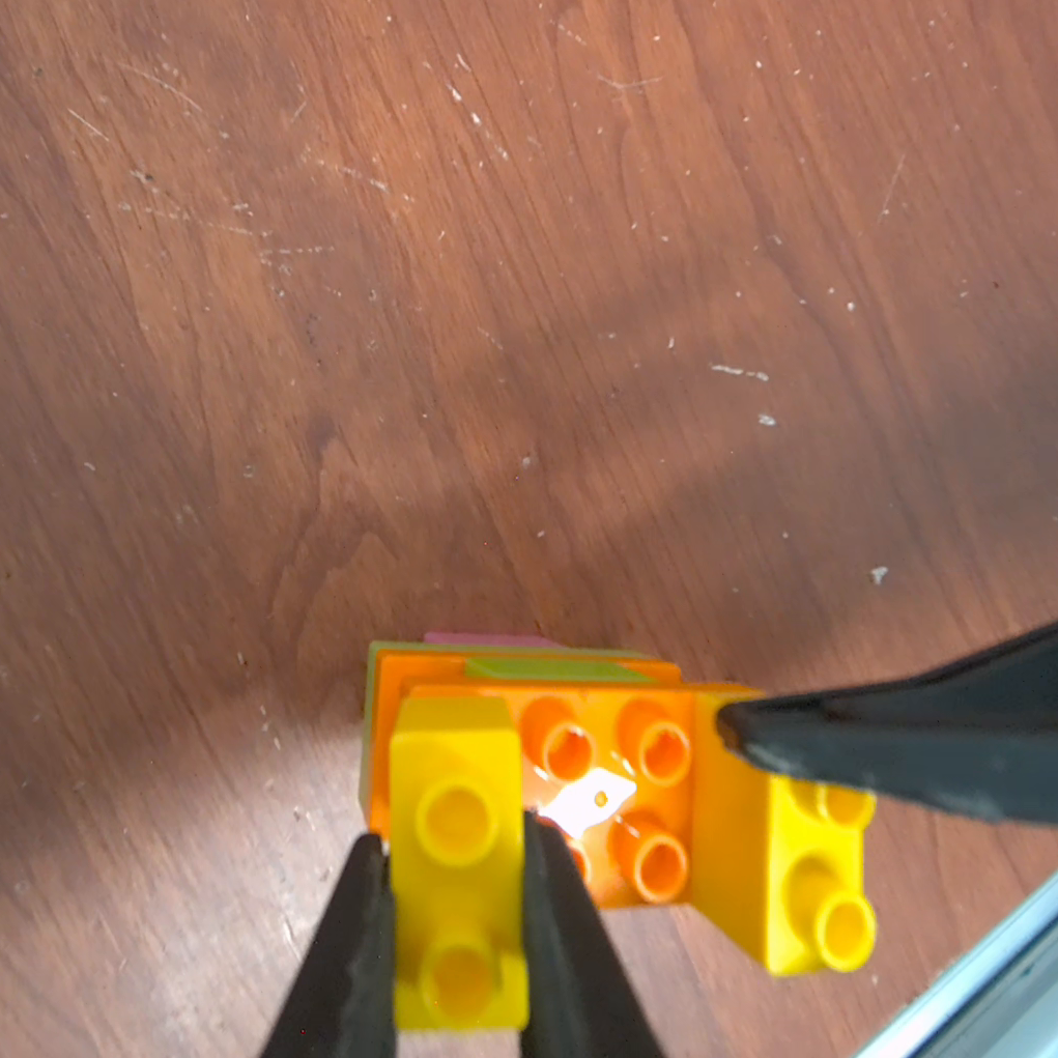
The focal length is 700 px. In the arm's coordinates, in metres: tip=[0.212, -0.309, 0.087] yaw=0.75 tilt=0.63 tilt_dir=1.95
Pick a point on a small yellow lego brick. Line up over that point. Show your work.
Small yellow lego brick: at (451, 750)
Spot straight below the gripper: (461, 851)
Gap right in the picture ≈ -0.006 m
Gap up in the picture ≈ 0.018 m
Picture right, in the arm's axes = (cos(yaw), sin(yaw)) = (cos(0.75), sin(0.75)) = (0.732, 0.682)
Picture up, in the arm's axes = (-sin(yaw), cos(yaw)) = (-0.682, 0.732)
Move = gap right × picture right + gap up × picture up = -0.006 × (0.732, 0.682) + 0.018 × (-0.682, 0.732) = (-0.017, 0.009) m
Goal = tip + move = (0.212, -0.309) + (-0.017, 0.009) = (0.195, -0.300) m
Distance to move = √((-0.017)² + 0.009²) = 0.019 m
Lined up before moving (within 0.02 m)? 0.019 < 0.02, so yes
